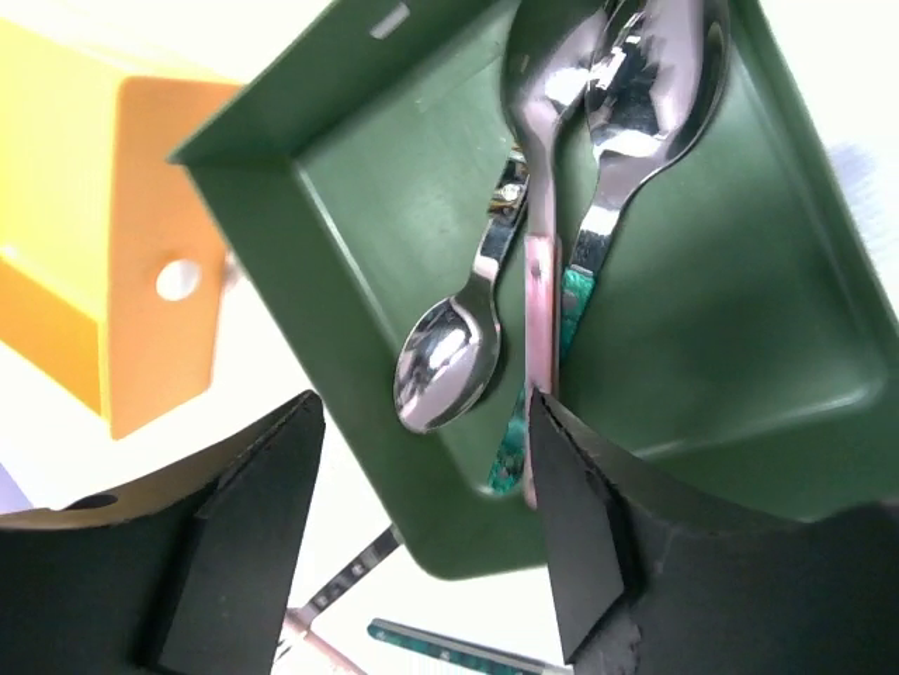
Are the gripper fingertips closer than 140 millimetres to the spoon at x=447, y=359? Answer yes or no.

Yes.

